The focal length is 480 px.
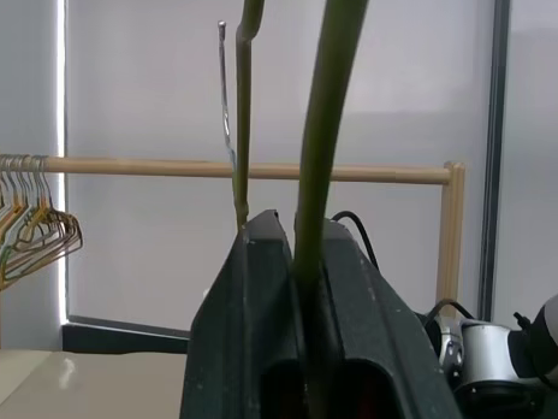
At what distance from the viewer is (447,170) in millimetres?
740

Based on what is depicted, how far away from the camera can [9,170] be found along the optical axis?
0.754 m

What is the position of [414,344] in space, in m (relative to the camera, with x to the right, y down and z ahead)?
(0.018, 0.018, 0.065)

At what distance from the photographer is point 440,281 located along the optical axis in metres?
0.751

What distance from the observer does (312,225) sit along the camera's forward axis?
0.070m

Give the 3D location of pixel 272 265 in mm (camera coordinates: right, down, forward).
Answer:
(-1, 8, 71)

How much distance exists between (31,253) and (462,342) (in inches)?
25.38

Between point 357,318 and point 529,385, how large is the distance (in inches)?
14.14

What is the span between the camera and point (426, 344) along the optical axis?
0.066 meters

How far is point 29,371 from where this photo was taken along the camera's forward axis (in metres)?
0.688

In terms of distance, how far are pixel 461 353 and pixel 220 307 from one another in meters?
0.359

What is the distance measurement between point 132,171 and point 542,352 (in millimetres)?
630

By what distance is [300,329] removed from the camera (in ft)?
0.207

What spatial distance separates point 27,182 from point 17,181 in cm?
1.8

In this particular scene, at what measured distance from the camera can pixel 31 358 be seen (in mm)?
729

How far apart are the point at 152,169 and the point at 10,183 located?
243 millimetres

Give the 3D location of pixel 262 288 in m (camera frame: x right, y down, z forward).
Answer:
(-0.002, 0.011, 0.067)

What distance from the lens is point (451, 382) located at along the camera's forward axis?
1.214 ft
